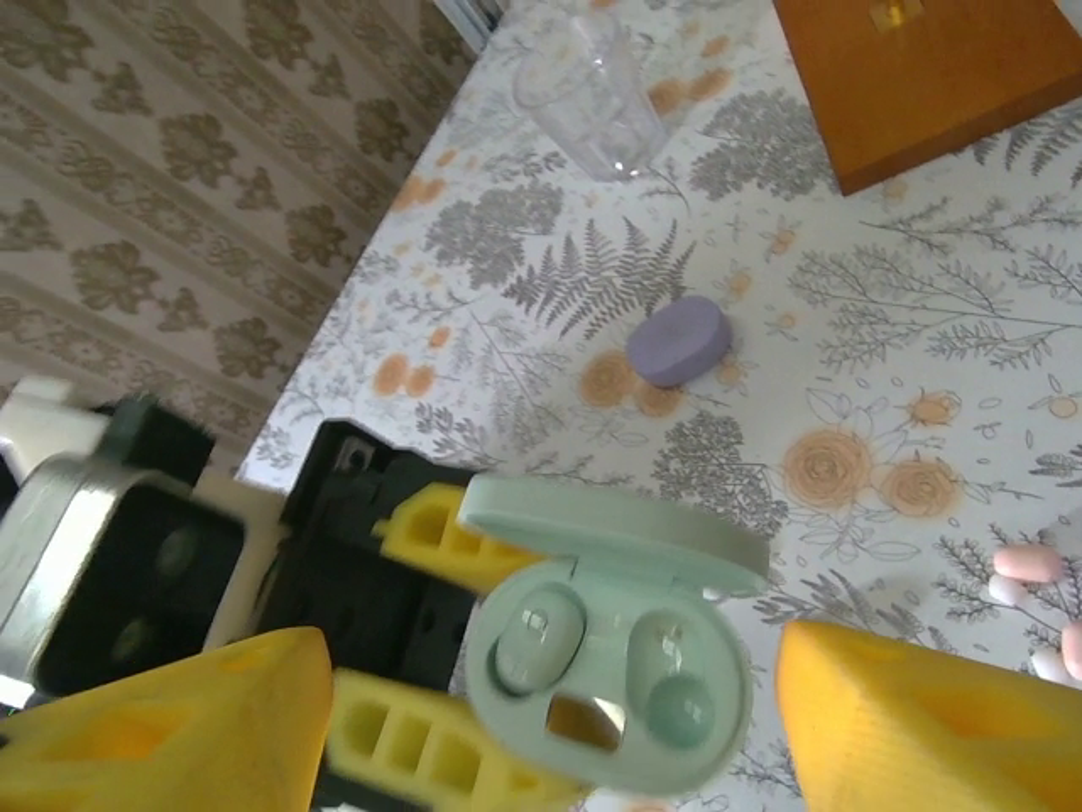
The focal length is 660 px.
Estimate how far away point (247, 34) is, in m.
0.62
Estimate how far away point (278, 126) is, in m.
0.66
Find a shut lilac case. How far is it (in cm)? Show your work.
Position in the image: (680, 339)
Edges: (635, 372), (724, 313)
Apparent size = √((724 − 635)² + (372 − 313)²) = 107 px
Physical size ≈ 5.9 cm
Distance from the camera = focal length × physical size / apparent size = 660 × 5.9 / 107 = 36.4 cm
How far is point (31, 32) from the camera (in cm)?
51.5
